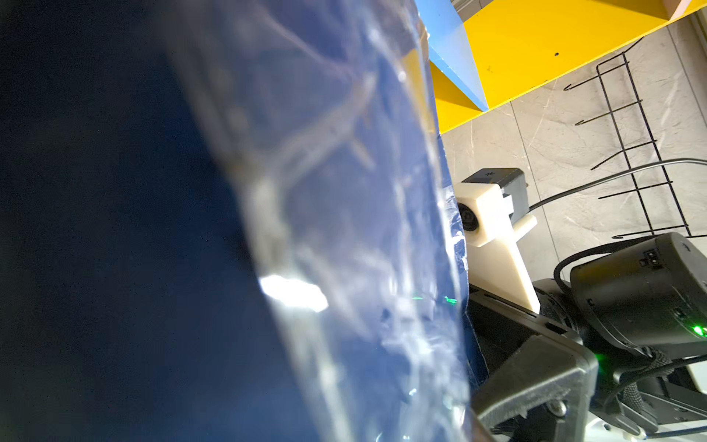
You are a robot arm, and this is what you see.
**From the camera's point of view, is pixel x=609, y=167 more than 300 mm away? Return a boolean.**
true

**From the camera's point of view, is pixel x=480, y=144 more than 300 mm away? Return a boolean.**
true

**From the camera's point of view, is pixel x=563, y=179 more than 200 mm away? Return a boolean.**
true

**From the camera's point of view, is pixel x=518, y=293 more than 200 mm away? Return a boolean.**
false

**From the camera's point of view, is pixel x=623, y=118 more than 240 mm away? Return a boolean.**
true

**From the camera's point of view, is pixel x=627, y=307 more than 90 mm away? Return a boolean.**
true

